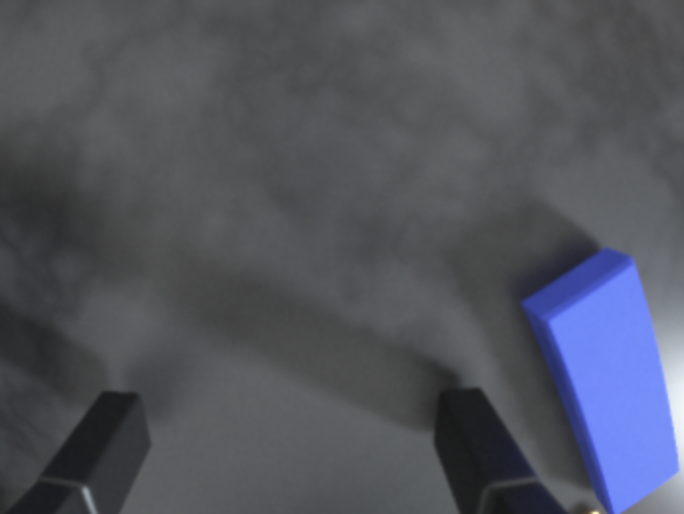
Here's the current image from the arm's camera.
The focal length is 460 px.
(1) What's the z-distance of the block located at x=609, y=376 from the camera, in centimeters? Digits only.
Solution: 8.2
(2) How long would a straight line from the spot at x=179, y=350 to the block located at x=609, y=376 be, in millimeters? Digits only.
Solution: 89
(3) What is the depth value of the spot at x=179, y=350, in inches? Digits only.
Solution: 3.6
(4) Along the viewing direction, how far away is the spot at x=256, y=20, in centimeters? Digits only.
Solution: 7.8
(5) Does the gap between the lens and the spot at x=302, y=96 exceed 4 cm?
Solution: yep
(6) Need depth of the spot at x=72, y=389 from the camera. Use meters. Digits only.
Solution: 0.092
